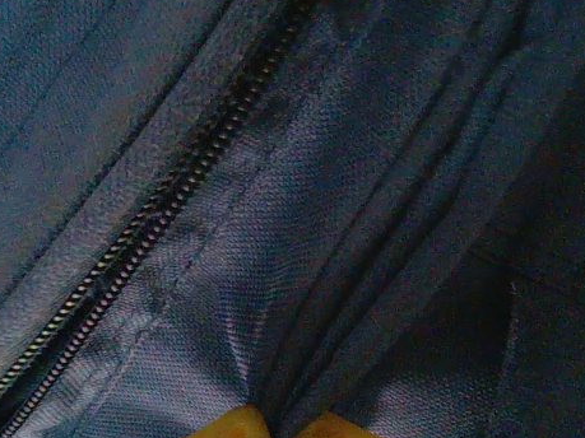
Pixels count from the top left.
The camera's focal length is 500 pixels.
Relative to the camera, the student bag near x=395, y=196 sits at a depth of 0.089 m.
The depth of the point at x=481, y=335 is 0.097 m.
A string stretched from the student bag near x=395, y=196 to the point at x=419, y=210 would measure 0.005 m.
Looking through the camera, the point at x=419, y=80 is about 0.087 m away.
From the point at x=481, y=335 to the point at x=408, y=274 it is 0.022 m.
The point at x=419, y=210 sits 0.090 m from the camera.
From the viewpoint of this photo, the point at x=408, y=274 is 0.089 m away.
